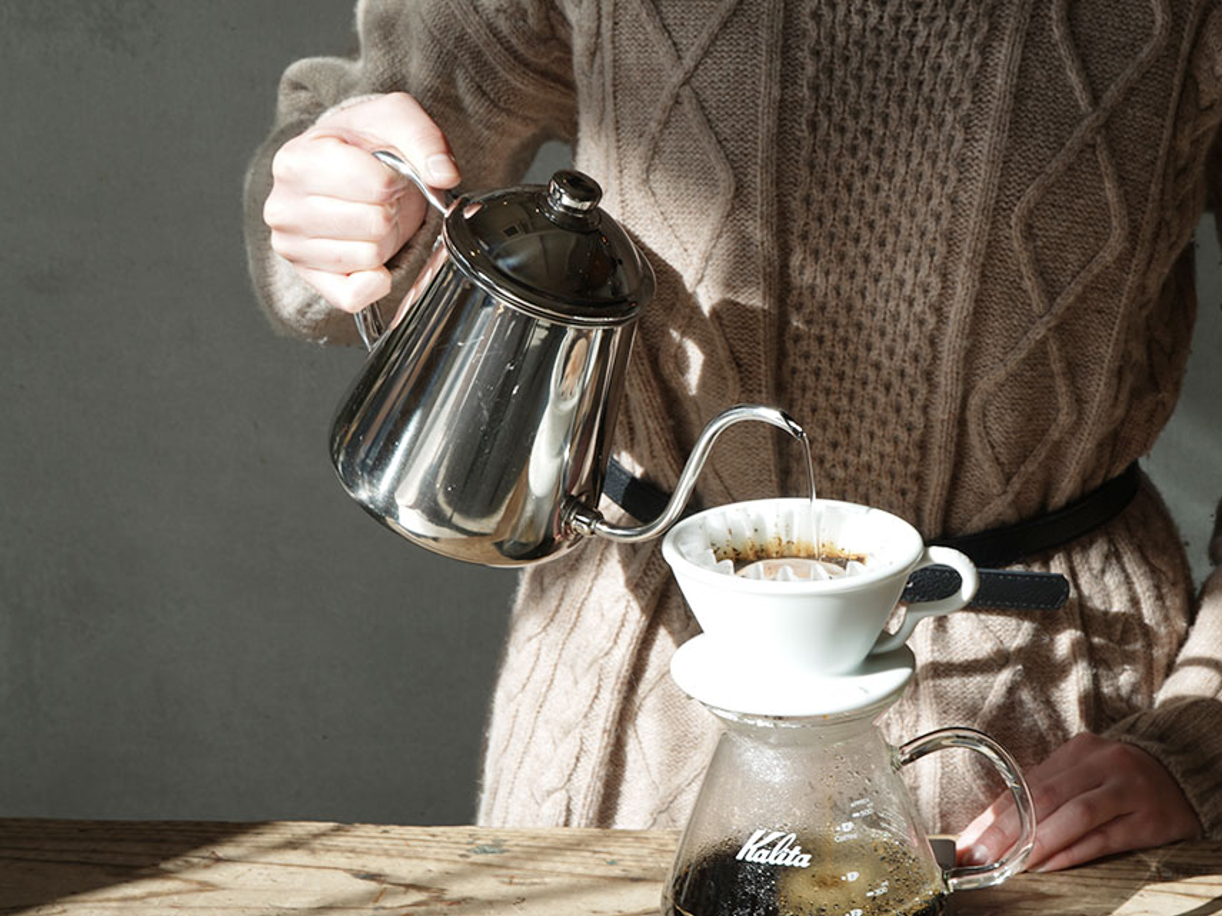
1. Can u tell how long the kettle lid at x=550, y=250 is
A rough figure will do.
9 cm.
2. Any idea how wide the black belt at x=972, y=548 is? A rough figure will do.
3 cm.
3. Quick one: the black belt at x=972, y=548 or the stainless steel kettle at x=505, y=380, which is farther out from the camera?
The black belt.
